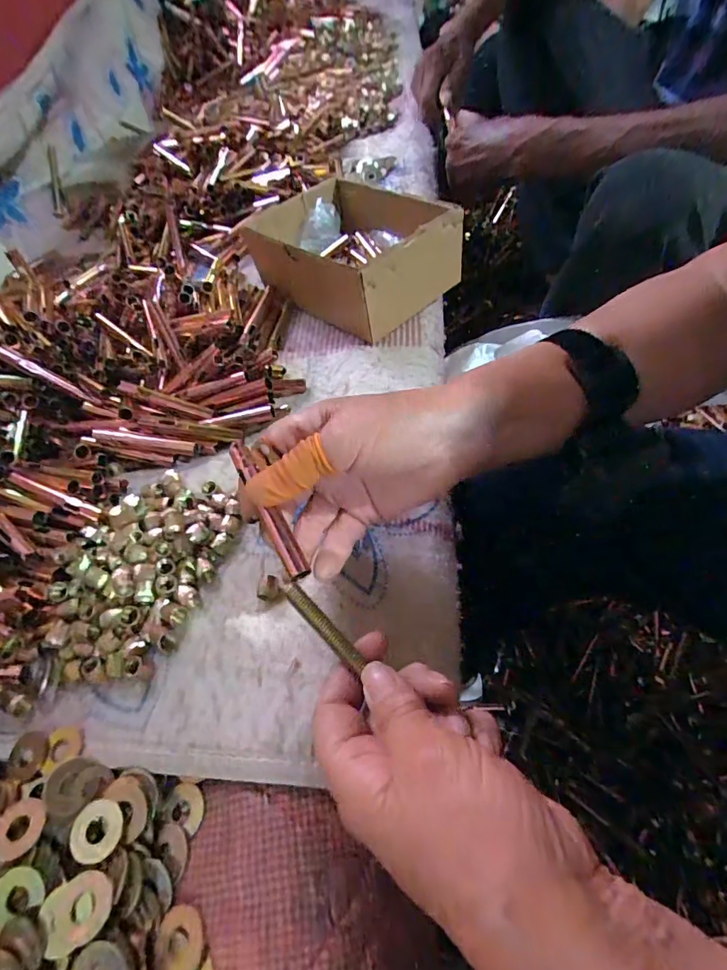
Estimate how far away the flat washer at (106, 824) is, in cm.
22.1
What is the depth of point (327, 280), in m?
0.441
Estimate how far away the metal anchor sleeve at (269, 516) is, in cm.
24.4
